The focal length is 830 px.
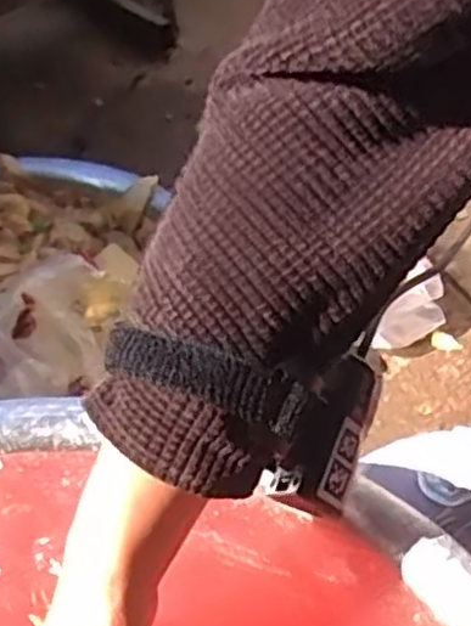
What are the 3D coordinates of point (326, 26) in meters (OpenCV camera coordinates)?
(0.030, -0.094, 0.293)

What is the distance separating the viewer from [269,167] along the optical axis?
0.998ft

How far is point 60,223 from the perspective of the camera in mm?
733

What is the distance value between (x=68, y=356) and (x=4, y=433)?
16.4cm

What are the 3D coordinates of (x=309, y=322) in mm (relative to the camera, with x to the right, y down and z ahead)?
(28, 4, 313)

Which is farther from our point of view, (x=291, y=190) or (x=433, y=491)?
(x=433, y=491)

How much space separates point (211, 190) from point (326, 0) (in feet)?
0.239

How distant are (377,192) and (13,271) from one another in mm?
459

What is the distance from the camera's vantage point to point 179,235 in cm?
31.9

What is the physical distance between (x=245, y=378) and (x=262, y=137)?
0.086m

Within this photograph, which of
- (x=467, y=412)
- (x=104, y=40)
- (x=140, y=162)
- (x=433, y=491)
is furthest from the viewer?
(x=104, y=40)

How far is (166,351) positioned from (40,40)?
2.870ft

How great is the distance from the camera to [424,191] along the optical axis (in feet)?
1.024

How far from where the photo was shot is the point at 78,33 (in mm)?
1097

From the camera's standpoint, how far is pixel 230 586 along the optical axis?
0.417 meters

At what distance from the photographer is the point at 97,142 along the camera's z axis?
3.282 feet

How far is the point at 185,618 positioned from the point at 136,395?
171 mm

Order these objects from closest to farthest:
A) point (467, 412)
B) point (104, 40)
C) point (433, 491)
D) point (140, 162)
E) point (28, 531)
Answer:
point (28, 531), point (433, 491), point (467, 412), point (140, 162), point (104, 40)

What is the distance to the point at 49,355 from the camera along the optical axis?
612 mm

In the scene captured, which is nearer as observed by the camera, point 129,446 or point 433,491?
point 129,446

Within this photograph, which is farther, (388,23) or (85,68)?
(85,68)

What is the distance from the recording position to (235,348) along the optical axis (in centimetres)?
30.7

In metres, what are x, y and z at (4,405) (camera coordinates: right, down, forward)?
(-0.132, 0.053, 0.464)
